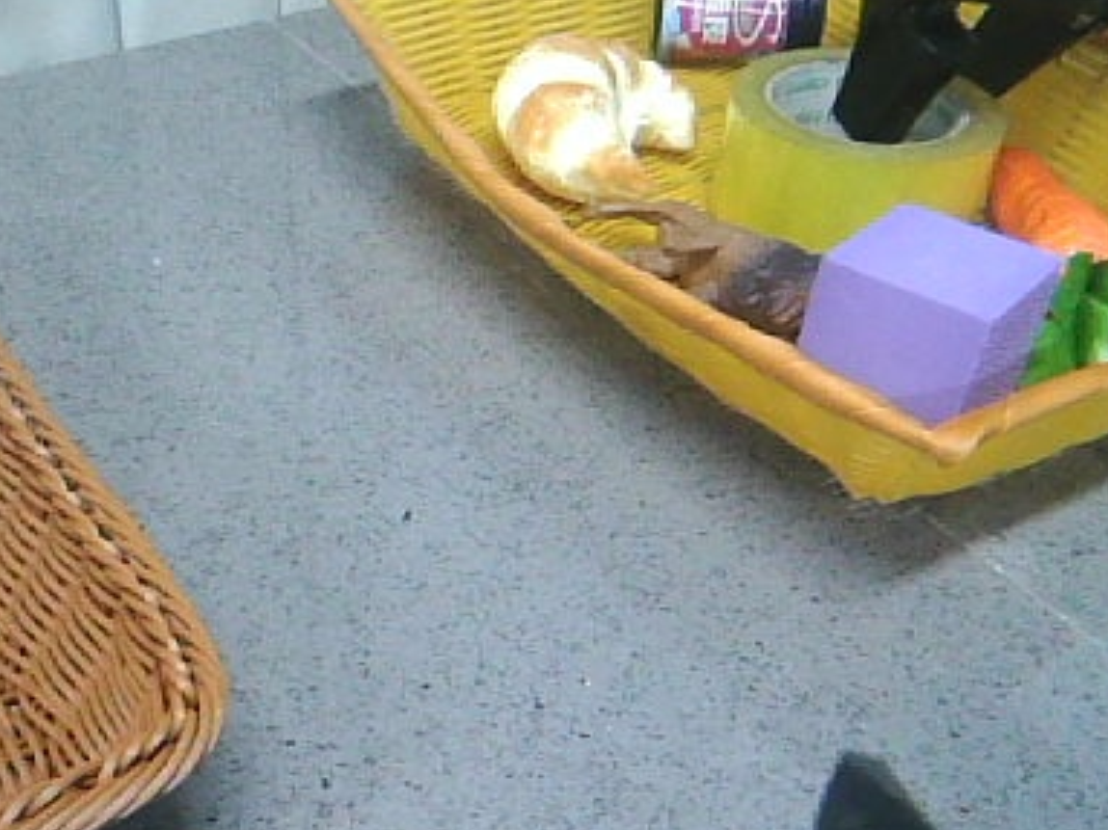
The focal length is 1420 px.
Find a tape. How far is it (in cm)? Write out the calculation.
Pixel: (799, 183)
Opposite edges: (727, 123), (984, 191)
Span in pixels = √((984 - 727)² + (191 - 123)²) = 266 px
Real span ≈ 10.4 cm
Distance from the camera = focal length · real span / span in pixels = 1420 · 10.4 / 266 = 55.5 cm
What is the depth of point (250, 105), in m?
0.698
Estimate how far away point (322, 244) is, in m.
0.605
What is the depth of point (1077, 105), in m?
0.615
